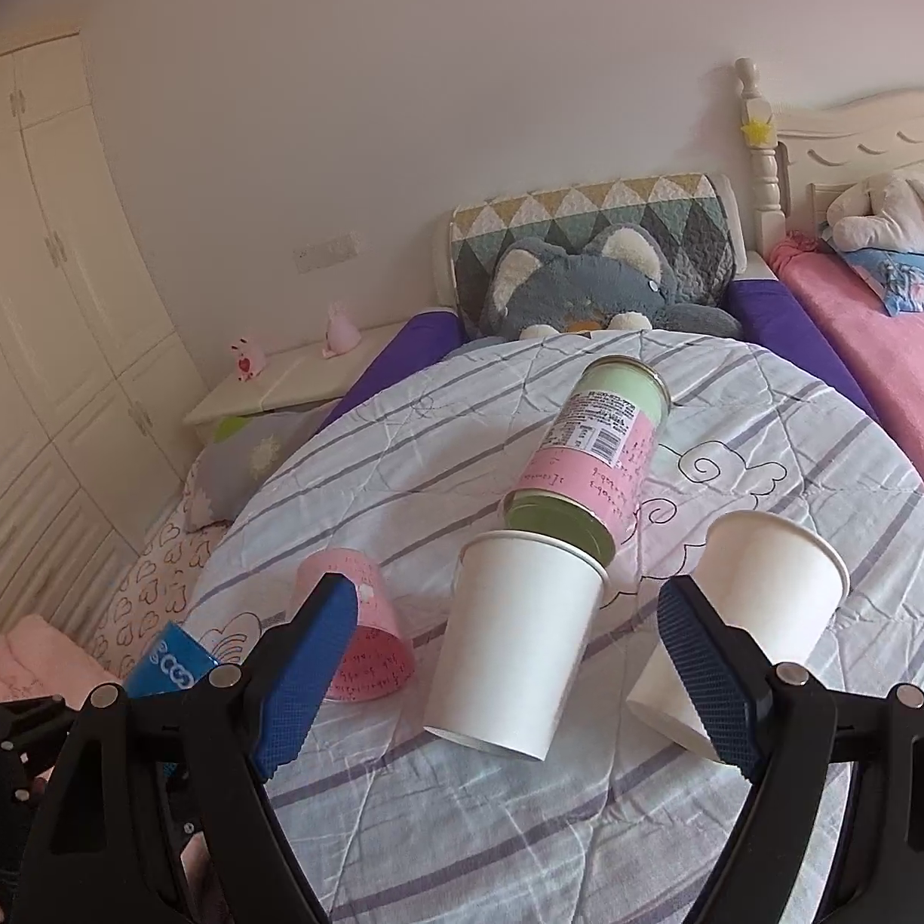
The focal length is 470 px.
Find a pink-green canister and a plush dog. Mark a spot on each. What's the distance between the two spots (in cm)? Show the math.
Pink-green canister: pixel (578, 486), depth: about 22.3 cm
Plush dog: pixel (620, 282), depth: about 86.2 cm
Difference in the image plane: about 41.6 cm
Depth difference = 86.2 - 22.3 = 63.9 cm
Straight-line distance = sqrt(difference in the image plane^2 + depth difference^2) = sqrt(41.6^2 + 63.9^2) = 76.2 cm
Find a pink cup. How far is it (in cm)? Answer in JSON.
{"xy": [377, 663], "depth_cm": 21.2}
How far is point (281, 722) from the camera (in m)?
0.068
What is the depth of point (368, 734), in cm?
20.0
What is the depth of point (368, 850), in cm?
14.9
